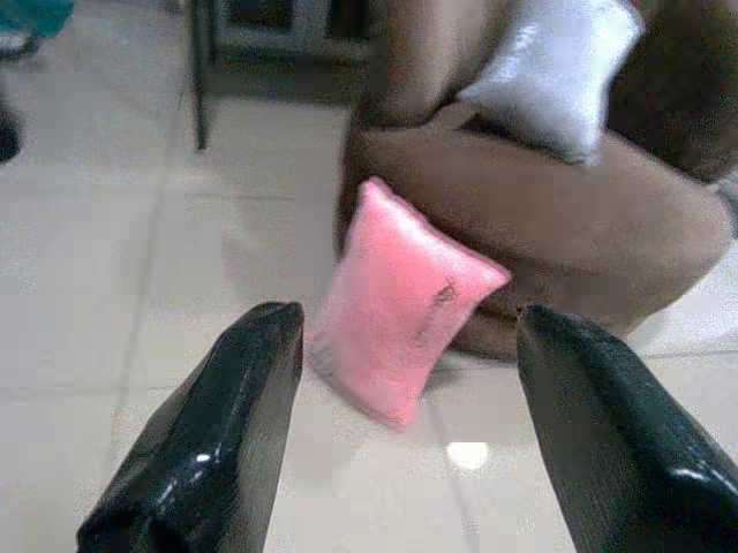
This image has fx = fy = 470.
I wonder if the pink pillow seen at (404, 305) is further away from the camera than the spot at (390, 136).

no

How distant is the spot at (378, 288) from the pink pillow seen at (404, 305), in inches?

2.0 inches

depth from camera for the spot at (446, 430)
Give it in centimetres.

88.2 centimetres

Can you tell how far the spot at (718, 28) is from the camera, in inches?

36.5 inches

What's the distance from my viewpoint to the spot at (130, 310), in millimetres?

929 millimetres

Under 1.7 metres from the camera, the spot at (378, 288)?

yes

